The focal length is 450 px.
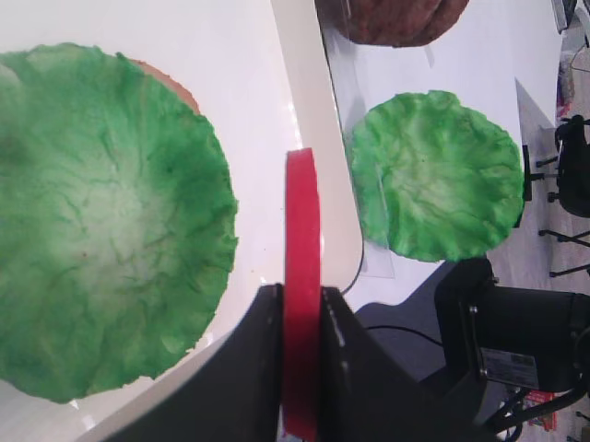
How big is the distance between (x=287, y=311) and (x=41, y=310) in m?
0.095

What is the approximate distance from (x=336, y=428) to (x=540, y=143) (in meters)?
3.196

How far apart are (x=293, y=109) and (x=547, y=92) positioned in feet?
2.825

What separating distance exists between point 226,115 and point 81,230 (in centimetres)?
10.3

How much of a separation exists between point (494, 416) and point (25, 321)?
47.8 cm

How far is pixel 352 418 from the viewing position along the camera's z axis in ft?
0.206

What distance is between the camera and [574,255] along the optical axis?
3.664 m

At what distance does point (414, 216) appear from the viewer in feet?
1.040

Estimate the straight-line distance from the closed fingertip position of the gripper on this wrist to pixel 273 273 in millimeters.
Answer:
139

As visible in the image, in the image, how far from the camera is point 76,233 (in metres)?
0.156

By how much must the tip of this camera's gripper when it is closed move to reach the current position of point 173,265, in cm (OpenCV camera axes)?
(-5.1, -0.2, 6.4)

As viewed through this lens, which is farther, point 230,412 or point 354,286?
point 354,286

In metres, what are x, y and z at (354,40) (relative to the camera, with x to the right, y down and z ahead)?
(0.035, -0.097, 0.275)

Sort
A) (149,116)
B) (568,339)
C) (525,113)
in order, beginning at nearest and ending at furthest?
(149,116)
(568,339)
(525,113)

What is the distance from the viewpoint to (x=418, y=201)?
31.2 centimetres

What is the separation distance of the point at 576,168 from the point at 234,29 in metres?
2.916

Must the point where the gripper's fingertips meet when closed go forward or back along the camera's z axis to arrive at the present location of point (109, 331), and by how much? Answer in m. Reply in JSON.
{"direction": "forward", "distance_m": 0.042}

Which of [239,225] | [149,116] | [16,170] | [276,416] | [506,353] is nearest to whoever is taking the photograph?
[276,416]

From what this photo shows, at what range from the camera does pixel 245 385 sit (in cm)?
7.3

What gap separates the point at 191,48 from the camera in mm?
219

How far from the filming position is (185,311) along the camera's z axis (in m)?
0.187

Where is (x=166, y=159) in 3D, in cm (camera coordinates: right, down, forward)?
(-5.3, -1.7, 18.5)

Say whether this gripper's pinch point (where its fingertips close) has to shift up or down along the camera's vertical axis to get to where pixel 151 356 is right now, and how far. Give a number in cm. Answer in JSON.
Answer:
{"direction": "down", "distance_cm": 3.2}

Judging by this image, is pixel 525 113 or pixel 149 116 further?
pixel 525 113

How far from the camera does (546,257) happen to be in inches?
125.50

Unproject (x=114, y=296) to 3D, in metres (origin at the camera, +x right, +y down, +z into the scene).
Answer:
(-0.066, 0.035, 0.165)

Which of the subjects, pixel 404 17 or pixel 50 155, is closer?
pixel 50 155
